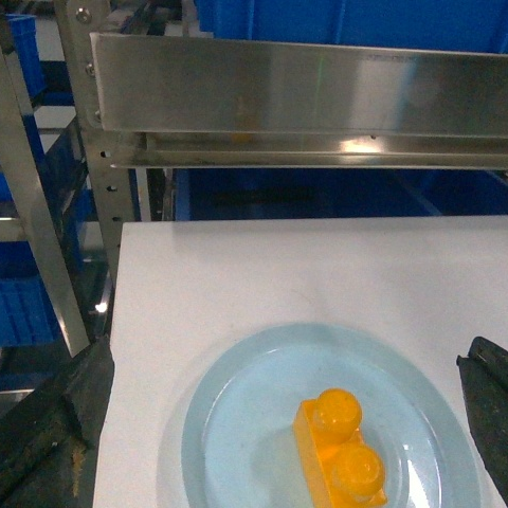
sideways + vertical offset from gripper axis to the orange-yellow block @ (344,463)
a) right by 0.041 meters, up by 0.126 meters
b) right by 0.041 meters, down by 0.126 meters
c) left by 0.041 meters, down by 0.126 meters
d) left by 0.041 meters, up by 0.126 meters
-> b) right by 0.041 meters, down by 0.126 meters
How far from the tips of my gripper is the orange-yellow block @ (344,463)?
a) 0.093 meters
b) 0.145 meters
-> b) 0.145 meters
